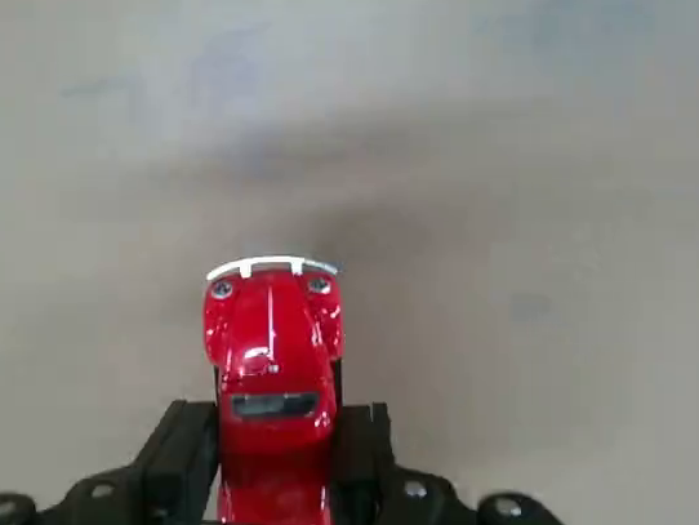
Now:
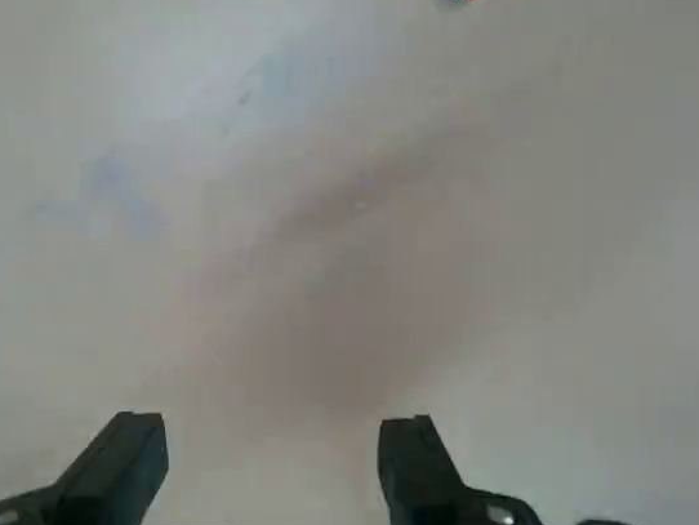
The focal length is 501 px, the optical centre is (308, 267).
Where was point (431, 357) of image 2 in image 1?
[569, 477]
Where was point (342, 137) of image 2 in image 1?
[591, 133]
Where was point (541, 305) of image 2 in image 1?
out of view
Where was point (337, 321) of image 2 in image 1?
[468, 397]
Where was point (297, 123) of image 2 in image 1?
[538, 90]
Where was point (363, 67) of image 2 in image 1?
[667, 36]
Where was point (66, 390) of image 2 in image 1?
[26, 395]
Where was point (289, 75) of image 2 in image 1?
[558, 11]
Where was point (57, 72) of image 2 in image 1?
out of view
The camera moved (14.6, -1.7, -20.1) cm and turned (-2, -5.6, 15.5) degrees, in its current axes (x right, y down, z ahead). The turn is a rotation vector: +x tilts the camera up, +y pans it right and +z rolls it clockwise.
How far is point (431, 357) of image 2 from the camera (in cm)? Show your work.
Match in image 1: (569, 477)
Lens distortion: small
With the camera's turn undone = (569, 477) rotated by (2, 5.6, -15.5) degrees = (679, 382)
Shift in x = 679 - 431 = 248 px
Pixels from centre = 679 - 308 = 371 px
Depth = (focal length × move right - pixels from centre × move ahead) / shift = (501 × 14.6 - 371 × (-20.1)) / 248 = (7314.6 - (-7457.1)) / 248 = 14771.7 / 248 = 59.6 cm
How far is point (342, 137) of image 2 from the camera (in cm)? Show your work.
Match in image 1: (591, 133)
Lens distortion: small
With the camera's turn undone = (591, 133) rotated by (2, 5.6, -15.5) degrees = (610, 22)
Shift in x = 610 - 342 = 268 px
Pixels from centre = 610 - 308 = 302 px
Depth = (focal length × move right - pixels from centre × move ahead) / shift = (501 × 14.6 - 302 × (-20.1)) / 268 = (7314.6 - (-6070.2)) / 268 = 13384.8 / 268 = 49.9 cm
